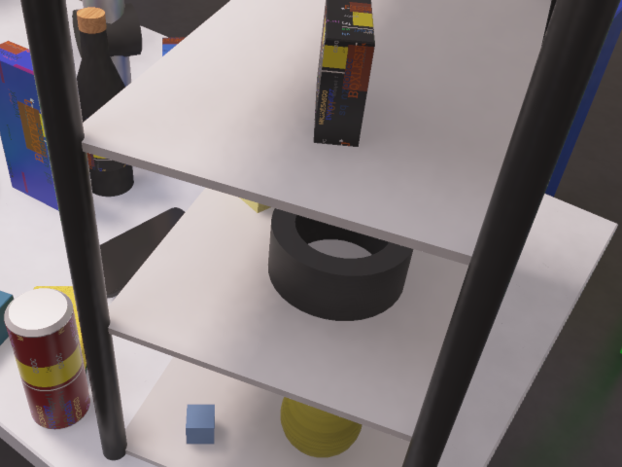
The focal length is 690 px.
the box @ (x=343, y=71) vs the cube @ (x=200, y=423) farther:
cube
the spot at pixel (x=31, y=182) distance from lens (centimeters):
84
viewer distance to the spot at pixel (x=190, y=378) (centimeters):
67
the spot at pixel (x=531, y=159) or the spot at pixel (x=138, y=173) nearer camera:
spot at pixel (x=531, y=159)
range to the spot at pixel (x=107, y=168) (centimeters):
85
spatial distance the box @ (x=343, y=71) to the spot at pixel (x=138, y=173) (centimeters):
59
